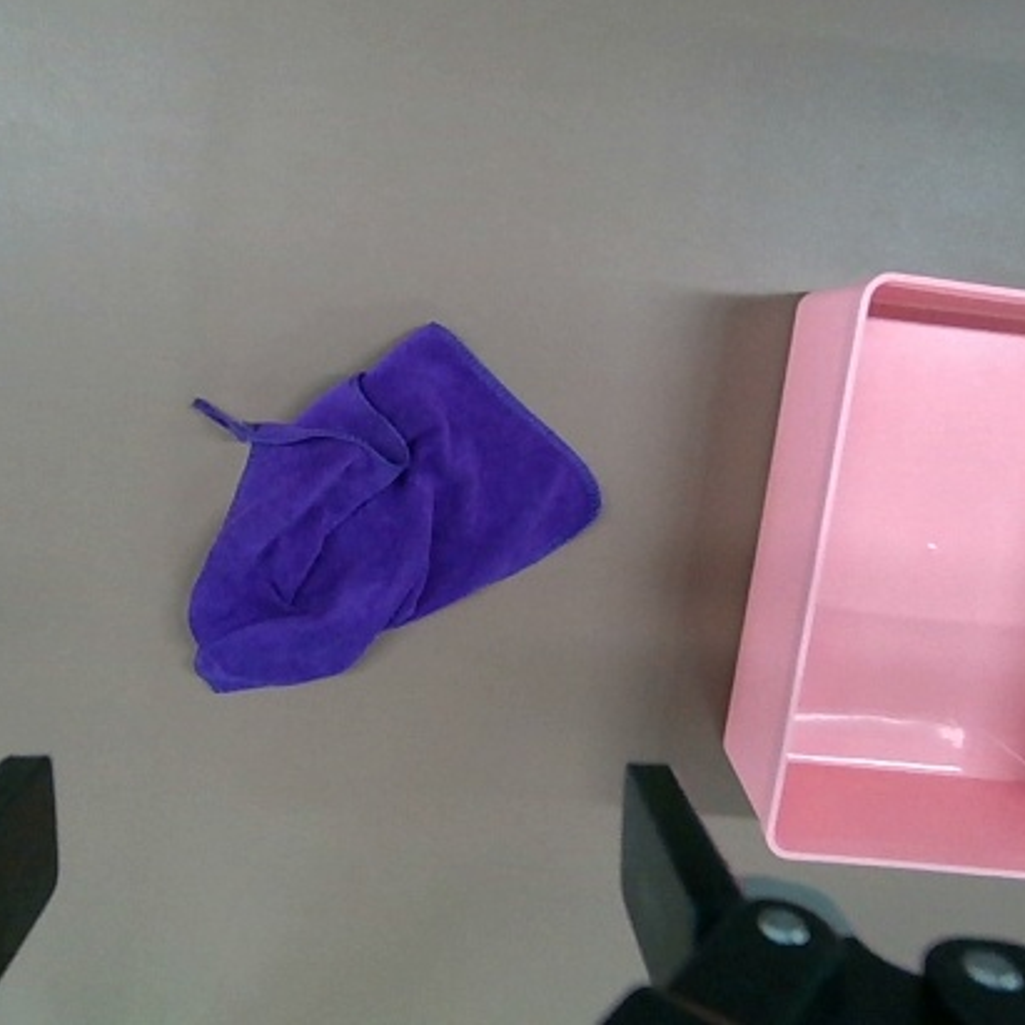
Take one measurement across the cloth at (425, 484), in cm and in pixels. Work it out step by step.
True size ≈ 22.6 cm
Edges: (204, 559), (559, 439)
Apparent size = √((559 - 204)² + (559 - 439)²) = 375 px
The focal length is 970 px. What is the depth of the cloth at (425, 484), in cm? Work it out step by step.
Distance = focal length · true size / apparent size = 970 · 22.6 / 375 = 58.5 cm
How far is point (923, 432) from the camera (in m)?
0.598
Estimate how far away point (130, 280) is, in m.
0.573
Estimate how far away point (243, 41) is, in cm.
55.4
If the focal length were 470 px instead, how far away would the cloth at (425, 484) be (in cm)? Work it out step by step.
Distance = focal length · true size / apparent size = 470 · 22.6 / 375 = 28.3 cm
